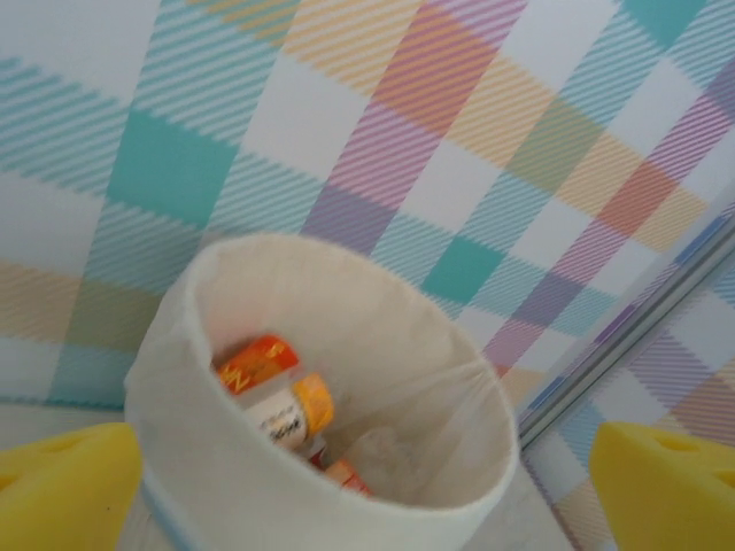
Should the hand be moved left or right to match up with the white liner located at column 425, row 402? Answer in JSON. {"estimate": "right"}
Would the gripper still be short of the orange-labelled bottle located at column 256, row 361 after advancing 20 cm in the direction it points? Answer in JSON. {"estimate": true}
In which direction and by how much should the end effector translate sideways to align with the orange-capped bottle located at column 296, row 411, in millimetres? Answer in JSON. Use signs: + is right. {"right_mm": -49}
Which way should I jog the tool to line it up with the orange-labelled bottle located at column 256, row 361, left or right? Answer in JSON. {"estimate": "left"}
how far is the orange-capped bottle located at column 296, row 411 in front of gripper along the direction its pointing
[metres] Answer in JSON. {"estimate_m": 0.196}
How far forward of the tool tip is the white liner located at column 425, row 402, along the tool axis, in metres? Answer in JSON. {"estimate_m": 0.247}
